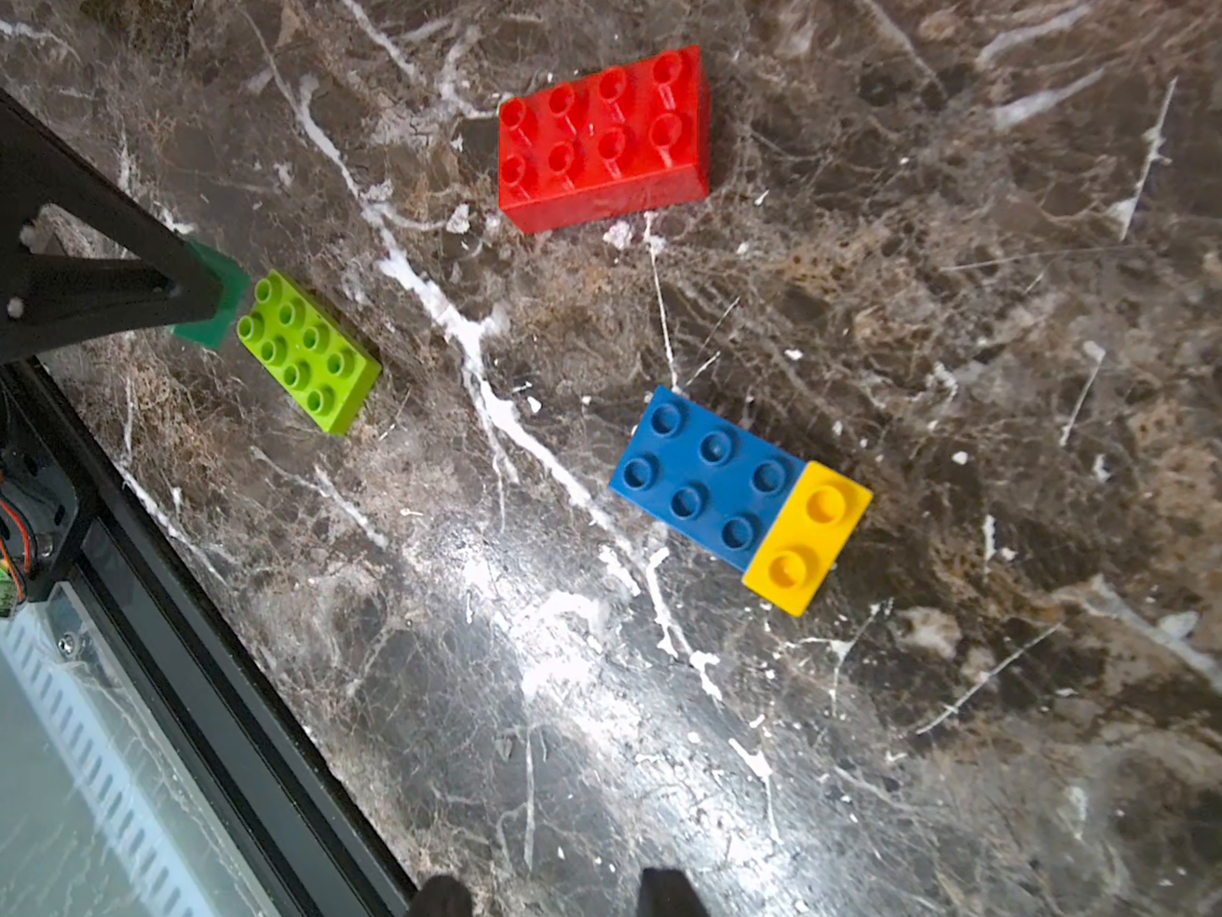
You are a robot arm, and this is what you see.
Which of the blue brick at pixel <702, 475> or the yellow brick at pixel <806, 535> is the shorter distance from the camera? the yellow brick
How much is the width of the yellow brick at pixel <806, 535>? 1.6 centimetres
